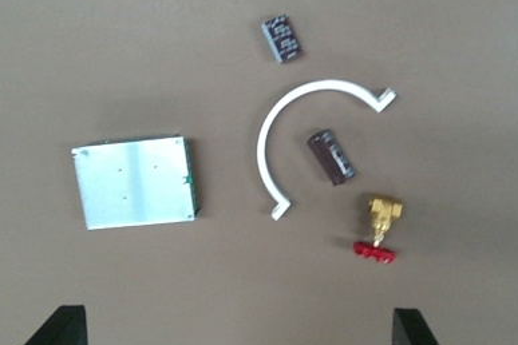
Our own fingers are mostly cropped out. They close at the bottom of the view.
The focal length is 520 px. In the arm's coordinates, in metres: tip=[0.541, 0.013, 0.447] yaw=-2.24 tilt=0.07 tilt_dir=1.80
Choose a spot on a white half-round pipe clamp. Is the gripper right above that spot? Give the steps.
White half-round pipe clamp: pixel (376, 102)
Where the gripper would land: (281, 137)
Gap right in the picture: about 0.108 m
Gap up in the picture: about 0.041 m
Picture right, in the arm's axes = (cos(yaw), sin(yaw)) = (cos(-2.24), sin(-2.24)) = (-0.620, -0.784)
Picture up, in the arm's axes = (-sin(yaw), cos(yaw)) = (0.784, -0.620)
Move = gap right * picture right + gap up * picture up = 0.108 * (-0.620, -0.784) + 0.041 * (0.784, -0.620) = (-0.035, -0.110) m
Goal = tip + move = (0.541, 0.013) + (-0.035, -0.110) = (0.506, -0.097) m
Length of the move = sqrt((-0.035)^2 + (-0.110)^2) = 0.115 m
Lined up (within 0.02 m)? 0.115 >= 0.02, so no
